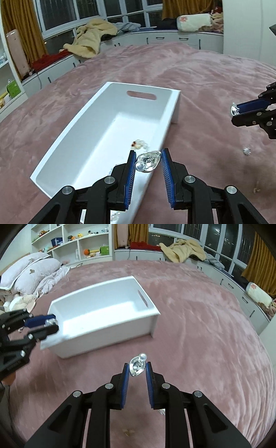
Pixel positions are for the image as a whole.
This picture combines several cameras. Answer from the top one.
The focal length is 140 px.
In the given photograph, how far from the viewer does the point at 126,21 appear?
2.56 metres

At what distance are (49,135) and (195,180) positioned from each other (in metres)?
0.41

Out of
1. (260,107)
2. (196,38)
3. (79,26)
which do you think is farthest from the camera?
(79,26)

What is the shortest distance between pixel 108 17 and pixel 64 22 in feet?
3.10

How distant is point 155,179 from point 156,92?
188 mm

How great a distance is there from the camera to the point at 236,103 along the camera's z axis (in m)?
0.36

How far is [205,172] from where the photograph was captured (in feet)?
0.77

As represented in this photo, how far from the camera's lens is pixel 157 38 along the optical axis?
6.000ft

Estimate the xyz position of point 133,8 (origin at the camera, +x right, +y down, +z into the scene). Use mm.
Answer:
(-141, -2212, 2373)

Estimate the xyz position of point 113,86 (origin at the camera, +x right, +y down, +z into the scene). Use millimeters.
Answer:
(-64, -65, 350)

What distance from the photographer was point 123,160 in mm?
291

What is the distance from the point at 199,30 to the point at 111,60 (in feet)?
4.04

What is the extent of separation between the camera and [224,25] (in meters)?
0.93

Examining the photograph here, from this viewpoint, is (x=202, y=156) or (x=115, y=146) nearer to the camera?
(x=202, y=156)

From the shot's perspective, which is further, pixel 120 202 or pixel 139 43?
pixel 139 43

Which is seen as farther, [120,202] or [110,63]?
[110,63]

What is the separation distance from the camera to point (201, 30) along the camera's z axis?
1370 mm

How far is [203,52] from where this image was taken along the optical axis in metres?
0.77

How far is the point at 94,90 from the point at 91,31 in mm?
1706

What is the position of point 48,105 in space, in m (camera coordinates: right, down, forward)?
(-0.465, -0.039, 0.611)

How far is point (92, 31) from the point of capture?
1.72m

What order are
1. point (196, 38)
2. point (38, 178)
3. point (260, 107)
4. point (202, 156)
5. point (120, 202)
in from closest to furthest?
1. point (120, 202)
2. point (260, 107)
3. point (38, 178)
4. point (202, 156)
5. point (196, 38)

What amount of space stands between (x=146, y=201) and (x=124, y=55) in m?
0.91
